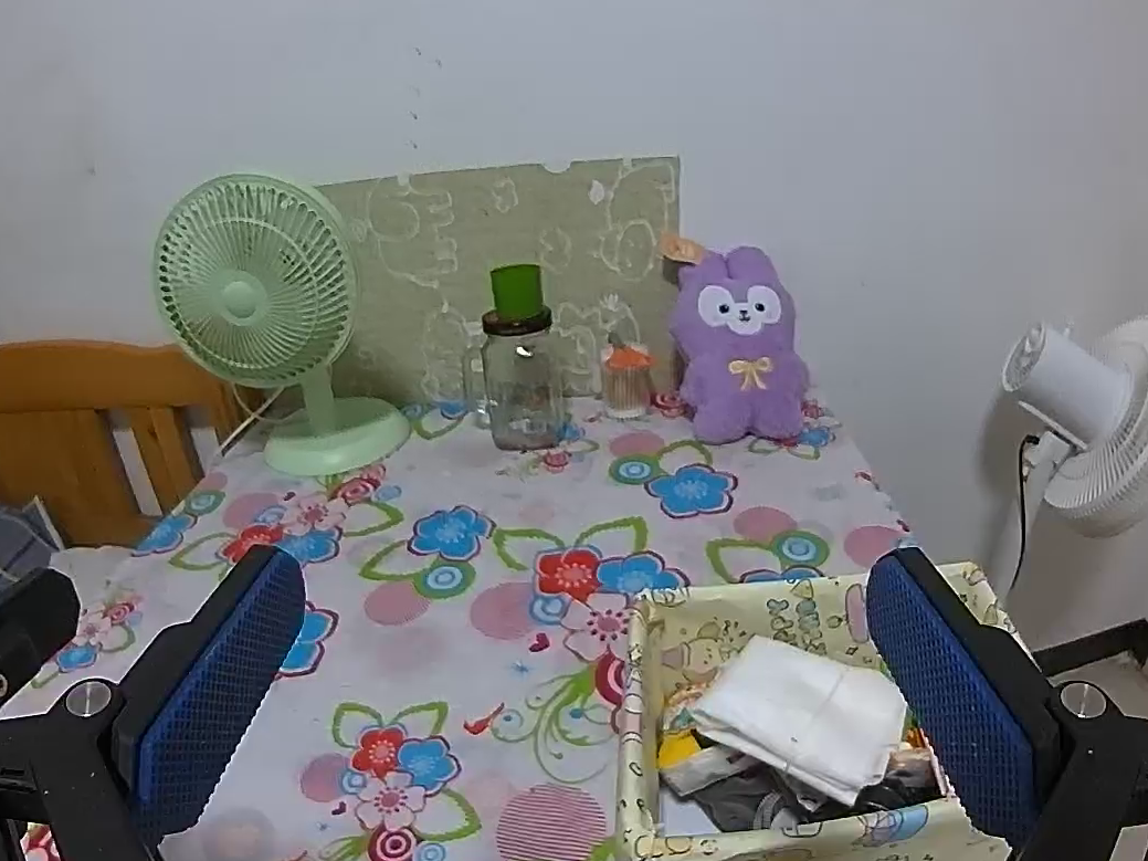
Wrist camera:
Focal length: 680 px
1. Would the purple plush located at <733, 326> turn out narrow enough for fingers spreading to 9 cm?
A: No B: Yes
A
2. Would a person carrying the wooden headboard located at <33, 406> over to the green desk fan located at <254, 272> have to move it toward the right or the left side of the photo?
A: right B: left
A
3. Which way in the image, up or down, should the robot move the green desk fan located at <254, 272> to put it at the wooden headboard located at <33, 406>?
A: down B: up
A
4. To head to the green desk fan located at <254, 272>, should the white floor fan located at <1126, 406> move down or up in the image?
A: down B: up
B
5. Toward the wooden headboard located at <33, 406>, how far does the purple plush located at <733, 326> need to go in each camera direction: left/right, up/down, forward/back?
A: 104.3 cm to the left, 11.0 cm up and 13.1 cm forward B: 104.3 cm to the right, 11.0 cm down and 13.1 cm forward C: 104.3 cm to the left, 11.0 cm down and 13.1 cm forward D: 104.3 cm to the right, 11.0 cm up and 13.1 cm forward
C
